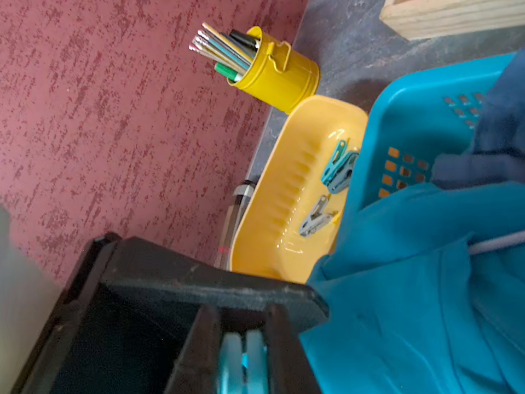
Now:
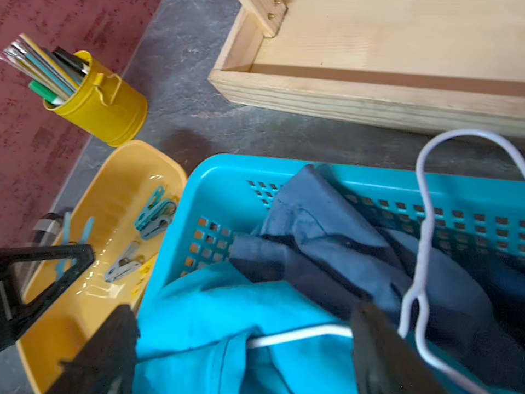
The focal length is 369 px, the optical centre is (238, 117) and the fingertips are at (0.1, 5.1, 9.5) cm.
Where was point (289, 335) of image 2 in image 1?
out of view
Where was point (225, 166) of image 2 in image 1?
[413, 85]
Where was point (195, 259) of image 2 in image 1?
[389, 191]
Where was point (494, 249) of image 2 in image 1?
out of view
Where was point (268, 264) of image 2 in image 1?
[484, 180]
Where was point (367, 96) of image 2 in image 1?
out of view
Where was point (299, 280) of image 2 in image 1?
out of view
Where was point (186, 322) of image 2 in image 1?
[390, 235]
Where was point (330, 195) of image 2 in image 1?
out of view
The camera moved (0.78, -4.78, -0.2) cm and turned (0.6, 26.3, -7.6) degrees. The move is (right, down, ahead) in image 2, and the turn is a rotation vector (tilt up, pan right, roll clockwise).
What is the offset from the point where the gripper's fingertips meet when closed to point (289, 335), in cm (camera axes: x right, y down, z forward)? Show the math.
Same point in image 1: out of view, so can't triangulate
Depth by eye ≈ 19.3 cm
Right of the camera ≈ 2.7 cm
Down from the camera ≈ 10.7 cm
Offset = (right, down, depth) - fingertips = (2.7, 10.7, 19.3) - (0.1, 5.1, 9.5) = (2.6, 5.6, 9.8) cm
Between the fingers? no
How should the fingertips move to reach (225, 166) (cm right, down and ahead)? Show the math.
Same point in image 1: (413, 85)
Lens distortion: small, but non-square pixels can throw off triangulation
Depth by eye ≈ 30.7 cm
Right of the camera ≈ -1.1 cm
Down from the camera ≈ 3.8 cm
Offset = (right, down, depth) - fingertips = (-1.1, 3.8, 30.7) - (0.1, 5.1, 9.5) = (-1.2, -1.3, 21.2) cm
Between the fingers? no
